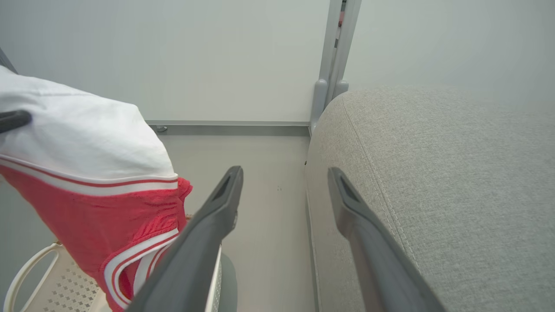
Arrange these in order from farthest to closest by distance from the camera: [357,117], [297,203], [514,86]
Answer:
[514,86] > [297,203] > [357,117]

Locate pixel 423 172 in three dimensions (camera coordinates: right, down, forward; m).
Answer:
(0.155, 0.019, 0.223)

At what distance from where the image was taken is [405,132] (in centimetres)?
27.2

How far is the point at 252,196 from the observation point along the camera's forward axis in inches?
23.76

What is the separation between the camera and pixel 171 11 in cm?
52.7

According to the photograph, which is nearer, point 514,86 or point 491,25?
point 491,25

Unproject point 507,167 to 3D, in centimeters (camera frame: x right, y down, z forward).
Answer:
(23.7, 1.3, 20.9)

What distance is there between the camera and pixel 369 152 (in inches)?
10.65

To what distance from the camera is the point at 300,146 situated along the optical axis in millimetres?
767

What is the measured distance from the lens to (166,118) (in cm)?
73.4

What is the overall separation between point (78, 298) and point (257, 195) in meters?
0.418

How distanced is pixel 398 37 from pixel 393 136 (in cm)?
46.7

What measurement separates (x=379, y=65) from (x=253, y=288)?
67.5 centimetres

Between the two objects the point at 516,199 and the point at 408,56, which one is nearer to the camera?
the point at 516,199

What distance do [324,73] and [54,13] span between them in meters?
0.744

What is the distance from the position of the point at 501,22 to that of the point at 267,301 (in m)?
0.926

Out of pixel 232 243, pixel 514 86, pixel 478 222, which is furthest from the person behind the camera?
pixel 514 86

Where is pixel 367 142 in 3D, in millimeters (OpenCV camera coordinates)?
(120, -16, 284)

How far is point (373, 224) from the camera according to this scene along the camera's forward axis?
2.99 inches

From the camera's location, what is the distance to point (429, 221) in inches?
7.37

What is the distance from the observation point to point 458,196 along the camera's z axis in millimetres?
194

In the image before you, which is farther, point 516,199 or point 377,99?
point 377,99

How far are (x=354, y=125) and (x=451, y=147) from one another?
0.122m
